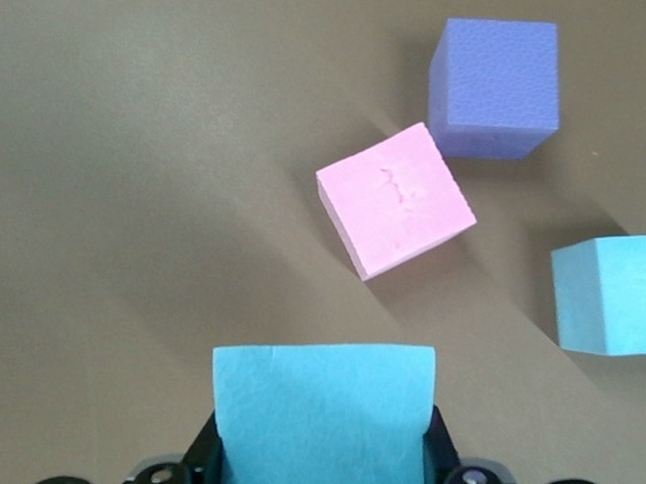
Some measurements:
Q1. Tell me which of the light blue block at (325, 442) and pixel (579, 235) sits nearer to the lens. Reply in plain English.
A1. Comparing how far the light blue block at (325, 442) and pixel (579, 235) are from the camera, the nearer is the light blue block at (325, 442).

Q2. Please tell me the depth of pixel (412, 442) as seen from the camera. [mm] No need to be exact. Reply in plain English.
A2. The depth of pixel (412, 442) is 128 millimeters.

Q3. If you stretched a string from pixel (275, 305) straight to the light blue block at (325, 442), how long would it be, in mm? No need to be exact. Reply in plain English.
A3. Between pixel (275, 305) and the light blue block at (325, 442), the distance is 197 millimeters.

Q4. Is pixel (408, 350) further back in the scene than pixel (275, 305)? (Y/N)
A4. N.

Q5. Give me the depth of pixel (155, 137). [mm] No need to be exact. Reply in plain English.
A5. Pixel (155, 137) lies at roughly 337 millimeters from the camera.

